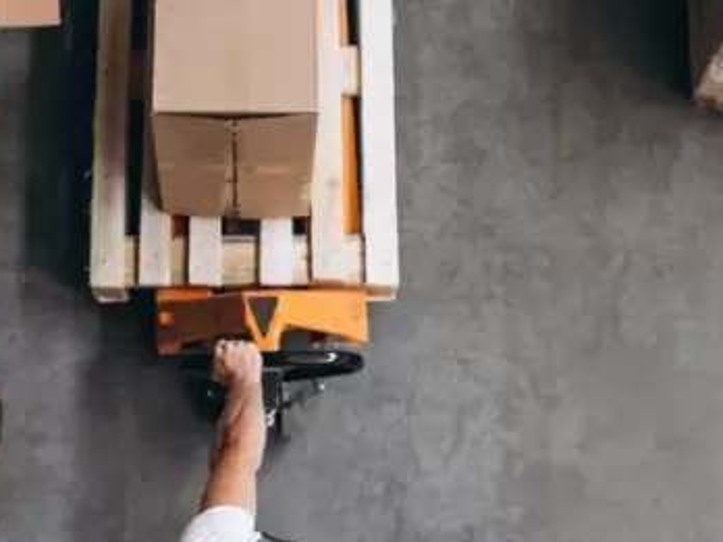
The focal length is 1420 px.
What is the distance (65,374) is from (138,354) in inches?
8.1

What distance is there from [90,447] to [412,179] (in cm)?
116

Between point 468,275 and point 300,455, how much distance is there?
27.0 inches

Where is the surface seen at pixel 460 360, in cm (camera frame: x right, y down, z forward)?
(27, 24, 388)

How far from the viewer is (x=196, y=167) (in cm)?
341

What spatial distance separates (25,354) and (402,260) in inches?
41.8

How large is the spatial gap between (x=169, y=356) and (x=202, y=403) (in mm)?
160

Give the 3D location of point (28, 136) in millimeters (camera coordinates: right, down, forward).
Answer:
(-938, -381, 3969)

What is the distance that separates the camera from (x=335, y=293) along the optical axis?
3.69m

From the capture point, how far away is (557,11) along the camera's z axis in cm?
420

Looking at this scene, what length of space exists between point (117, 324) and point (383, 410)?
761mm

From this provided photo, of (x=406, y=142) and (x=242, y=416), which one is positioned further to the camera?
(x=406, y=142)

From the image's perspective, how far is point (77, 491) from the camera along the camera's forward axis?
3.71 m

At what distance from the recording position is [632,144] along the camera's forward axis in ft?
13.5

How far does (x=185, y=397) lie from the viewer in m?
3.80

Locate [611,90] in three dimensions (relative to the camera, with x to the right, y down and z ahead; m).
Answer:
(0.71, -0.51, 4.15)

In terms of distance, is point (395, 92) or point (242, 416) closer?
point (242, 416)

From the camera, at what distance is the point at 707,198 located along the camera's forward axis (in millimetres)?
4073

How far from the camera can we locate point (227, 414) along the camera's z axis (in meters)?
3.44

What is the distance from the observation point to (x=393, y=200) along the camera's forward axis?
379 cm
